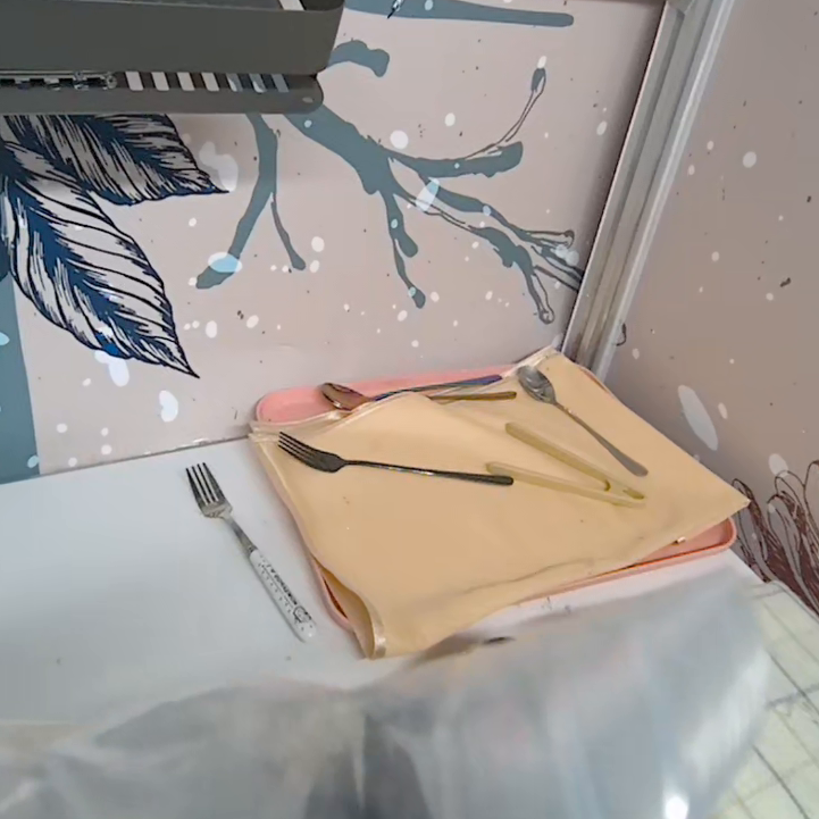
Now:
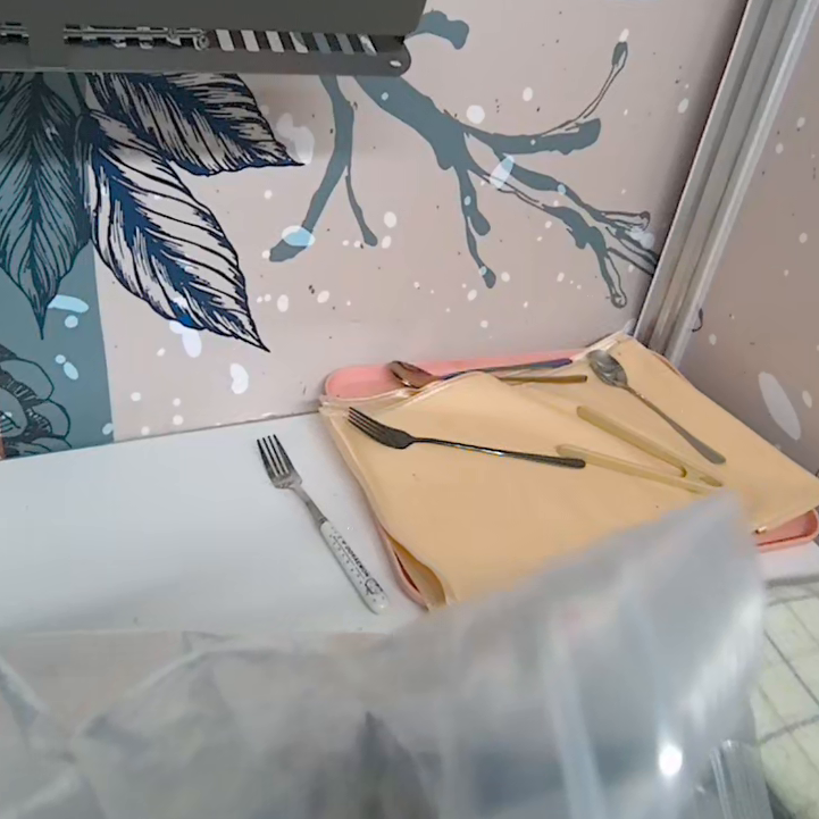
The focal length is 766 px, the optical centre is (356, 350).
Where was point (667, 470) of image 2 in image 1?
[592, 485]
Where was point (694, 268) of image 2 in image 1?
[617, 284]
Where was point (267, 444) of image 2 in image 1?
[197, 473]
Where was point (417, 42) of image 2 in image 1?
[334, 74]
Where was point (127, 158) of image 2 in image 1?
[45, 189]
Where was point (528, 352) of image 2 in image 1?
[459, 370]
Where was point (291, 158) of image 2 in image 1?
[215, 186]
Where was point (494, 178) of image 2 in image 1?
[420, 201]
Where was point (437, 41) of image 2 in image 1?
[358, 69]
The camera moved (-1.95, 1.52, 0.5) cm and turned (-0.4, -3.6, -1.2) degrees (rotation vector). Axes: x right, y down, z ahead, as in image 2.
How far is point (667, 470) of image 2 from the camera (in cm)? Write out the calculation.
In image 1: (592, 485)
Lens distortion: small
With the camera's turn undone = (592, 485) rotated by (0.4, 3.6, 1.2) degrees = (643, 488)
Parallax in x = 643 - 667 = -24 px
Pixels from centre = 643 - 356 = 287 px
Depth = (focal length * move right - pixels from centre * move ahead) / parallax = (766 * (-1.95) - 287 * 0.5) / (-24) = (-1493.7 - 143.5) / (-24) = -1637.2 / (-24) = 68.2 cm
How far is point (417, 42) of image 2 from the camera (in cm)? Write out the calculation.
In image 1: (334, 74)
Lens distortion: small, but non-square pixels can throw off triangulation
Depth: about 60.9 cm
